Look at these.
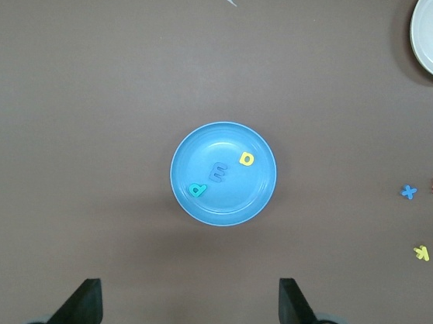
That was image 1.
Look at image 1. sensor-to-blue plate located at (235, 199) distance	22.9 in
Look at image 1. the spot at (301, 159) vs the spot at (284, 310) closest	the spot at (284, 310)
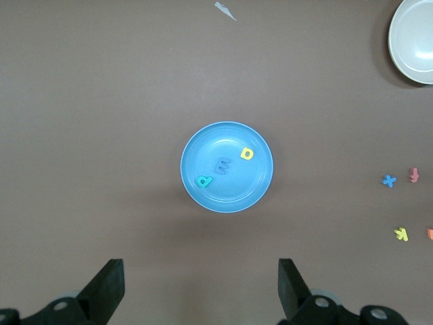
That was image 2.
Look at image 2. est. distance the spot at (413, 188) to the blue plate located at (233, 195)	16.4 in
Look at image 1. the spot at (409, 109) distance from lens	23.1 in
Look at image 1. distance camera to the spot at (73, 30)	21.4 in
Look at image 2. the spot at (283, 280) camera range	5.4 in
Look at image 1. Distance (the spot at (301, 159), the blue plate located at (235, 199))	5.9 in
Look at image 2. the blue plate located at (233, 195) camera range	23.0 in
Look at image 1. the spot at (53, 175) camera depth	22.4 in
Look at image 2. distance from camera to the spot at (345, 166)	23.2 in
